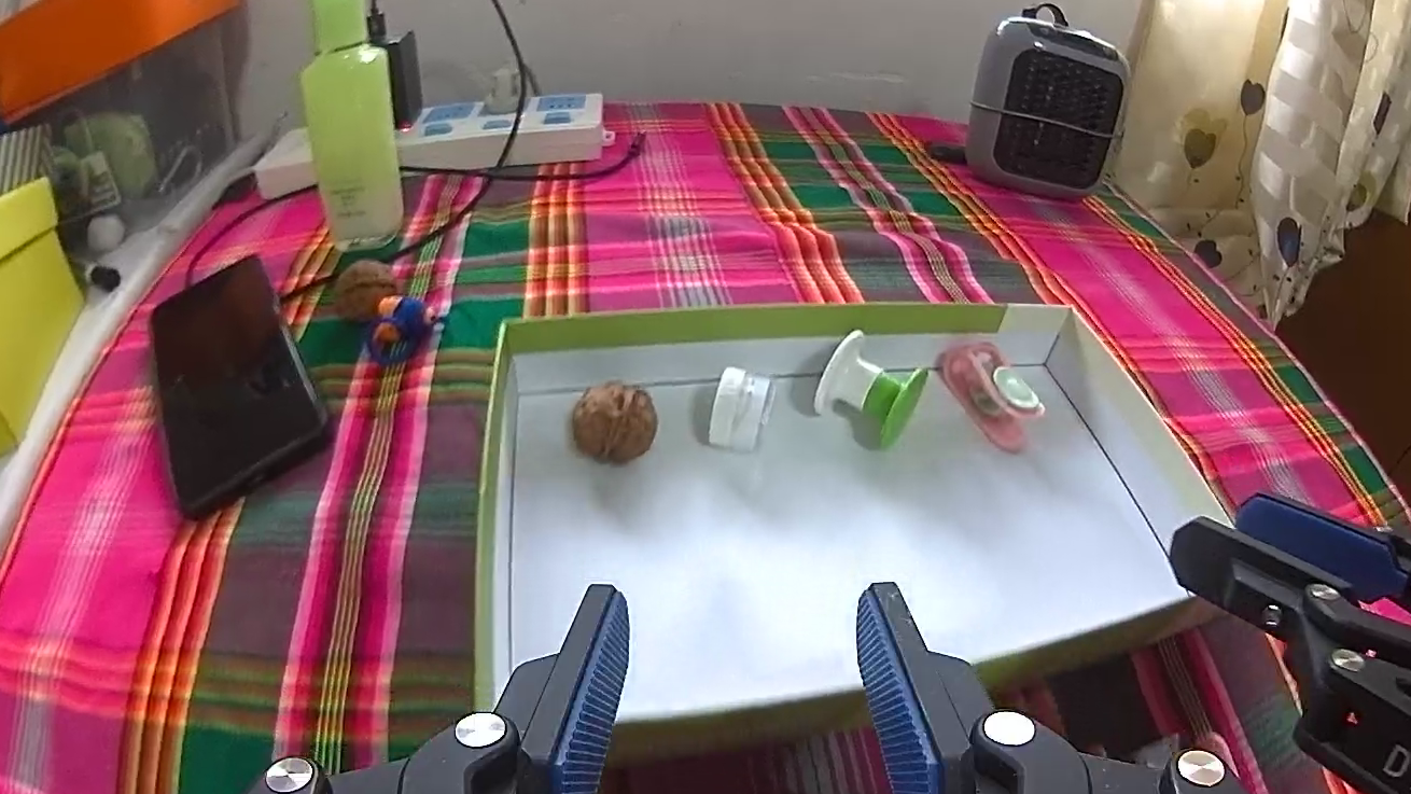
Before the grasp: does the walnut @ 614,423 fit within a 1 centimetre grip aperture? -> Nope
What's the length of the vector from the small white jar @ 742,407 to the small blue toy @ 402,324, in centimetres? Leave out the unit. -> 15
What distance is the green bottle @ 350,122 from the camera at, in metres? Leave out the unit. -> 0.27
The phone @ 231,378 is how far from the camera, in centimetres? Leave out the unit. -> 22
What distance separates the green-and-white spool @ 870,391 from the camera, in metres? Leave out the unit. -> 0.23
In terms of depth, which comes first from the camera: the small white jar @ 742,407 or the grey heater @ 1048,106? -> small white jar
